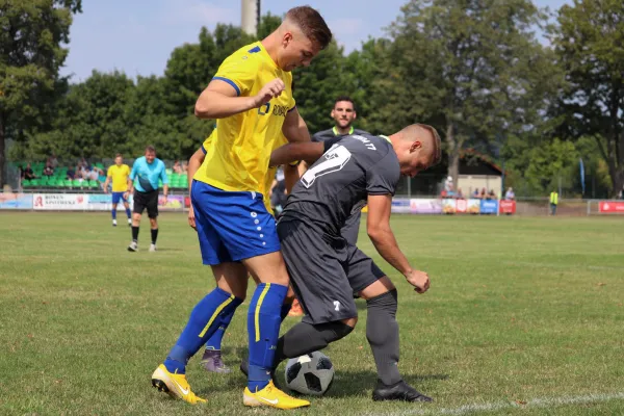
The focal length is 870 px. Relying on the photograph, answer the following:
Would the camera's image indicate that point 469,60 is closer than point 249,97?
No

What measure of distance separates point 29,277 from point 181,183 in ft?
140

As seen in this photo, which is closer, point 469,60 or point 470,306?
point 470,306

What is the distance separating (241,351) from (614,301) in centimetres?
548

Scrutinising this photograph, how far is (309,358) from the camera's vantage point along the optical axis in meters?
5.55

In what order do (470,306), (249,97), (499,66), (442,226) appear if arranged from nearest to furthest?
(249,97) → (470,306) → (442,226) → (499,66)

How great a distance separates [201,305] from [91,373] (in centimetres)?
104

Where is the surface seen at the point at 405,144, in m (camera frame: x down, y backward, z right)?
(-0.38, -5.20, 0.56)

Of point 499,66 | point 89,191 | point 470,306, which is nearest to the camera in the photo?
point 470,306

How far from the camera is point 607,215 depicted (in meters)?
55.6

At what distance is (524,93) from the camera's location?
64.1 metres

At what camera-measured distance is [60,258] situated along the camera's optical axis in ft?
50.0

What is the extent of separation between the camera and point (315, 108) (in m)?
66.3

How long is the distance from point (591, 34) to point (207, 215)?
65.0 meters

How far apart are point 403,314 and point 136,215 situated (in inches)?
389

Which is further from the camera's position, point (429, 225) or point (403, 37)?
point (403, 37)

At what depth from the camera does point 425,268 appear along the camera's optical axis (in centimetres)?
1505

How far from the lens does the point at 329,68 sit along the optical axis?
68.2 m

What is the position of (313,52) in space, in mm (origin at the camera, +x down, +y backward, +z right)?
(-904, -5047, 9)

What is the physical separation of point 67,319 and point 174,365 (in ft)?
11.5

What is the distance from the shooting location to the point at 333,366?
19.5 feet

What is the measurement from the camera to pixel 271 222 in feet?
16.6

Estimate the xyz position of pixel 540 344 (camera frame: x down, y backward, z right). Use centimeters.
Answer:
(116, -738, 194)
